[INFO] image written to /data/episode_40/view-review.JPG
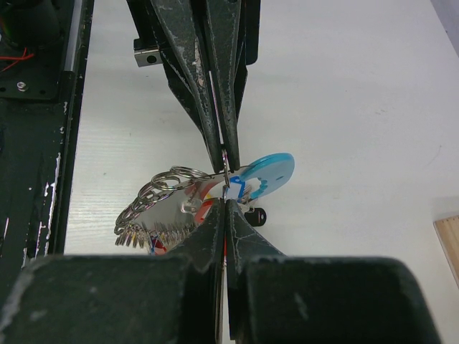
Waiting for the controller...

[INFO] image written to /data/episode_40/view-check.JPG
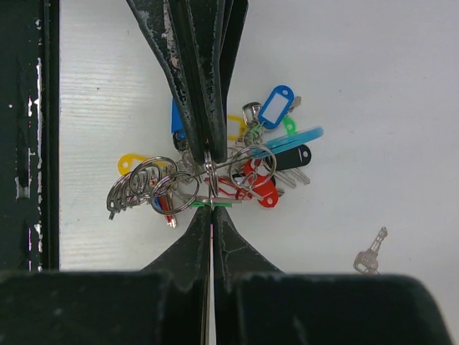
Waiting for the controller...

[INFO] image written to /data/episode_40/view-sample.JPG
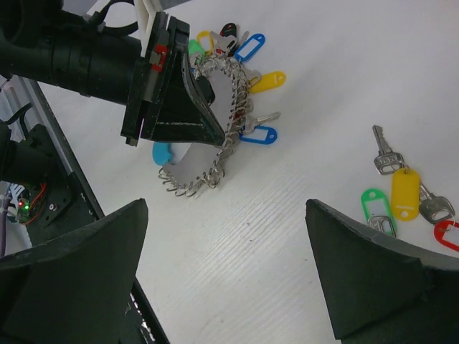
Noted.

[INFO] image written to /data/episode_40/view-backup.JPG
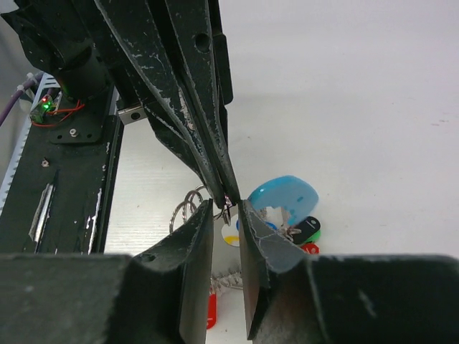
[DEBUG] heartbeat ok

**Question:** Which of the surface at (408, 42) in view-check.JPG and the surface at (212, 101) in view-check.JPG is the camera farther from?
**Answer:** the surface at (408, 42) in view-check.JPG

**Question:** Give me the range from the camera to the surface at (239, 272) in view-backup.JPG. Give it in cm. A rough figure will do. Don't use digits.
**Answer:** thirty centimetres

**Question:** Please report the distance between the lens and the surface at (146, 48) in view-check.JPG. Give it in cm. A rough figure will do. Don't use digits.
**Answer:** twenty-nine centimetres

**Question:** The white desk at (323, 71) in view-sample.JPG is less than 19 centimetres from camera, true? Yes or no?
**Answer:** no

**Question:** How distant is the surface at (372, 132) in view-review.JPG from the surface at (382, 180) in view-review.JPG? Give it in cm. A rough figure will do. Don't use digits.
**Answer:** eight centimetres

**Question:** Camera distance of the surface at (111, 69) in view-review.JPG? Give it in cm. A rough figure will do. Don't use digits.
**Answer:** thirty-seven centimetres

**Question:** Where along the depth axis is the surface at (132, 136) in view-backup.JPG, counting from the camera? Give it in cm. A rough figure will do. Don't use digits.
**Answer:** thirty-nine centimetres

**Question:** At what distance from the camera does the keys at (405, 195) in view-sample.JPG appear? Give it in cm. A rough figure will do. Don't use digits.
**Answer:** twenty-five centimetres

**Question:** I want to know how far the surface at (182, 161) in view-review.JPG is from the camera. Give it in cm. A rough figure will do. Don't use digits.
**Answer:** thirty-four centimetres

